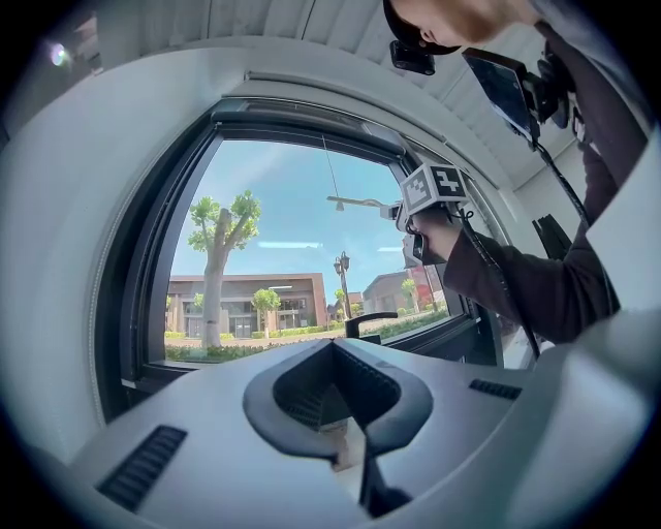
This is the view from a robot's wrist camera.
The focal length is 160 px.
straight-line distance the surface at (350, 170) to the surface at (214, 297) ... 608 mm.
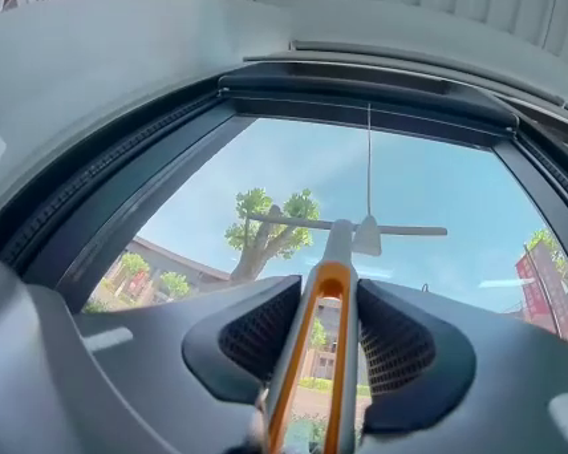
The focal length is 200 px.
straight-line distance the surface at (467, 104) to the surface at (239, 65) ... 709 mm.
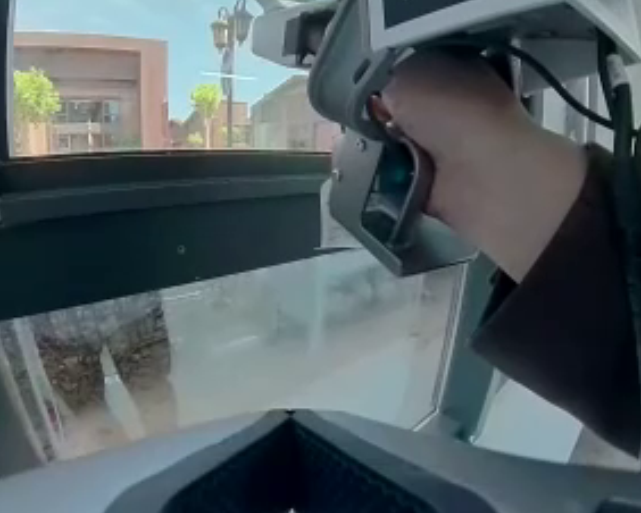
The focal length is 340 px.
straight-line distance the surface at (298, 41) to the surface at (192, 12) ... 206 mm.
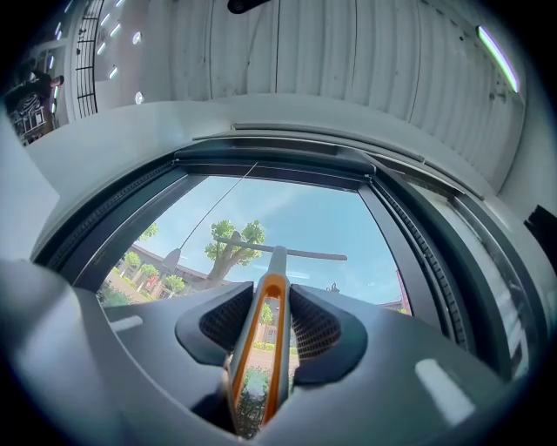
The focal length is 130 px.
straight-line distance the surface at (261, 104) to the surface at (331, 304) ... 1325 mm.
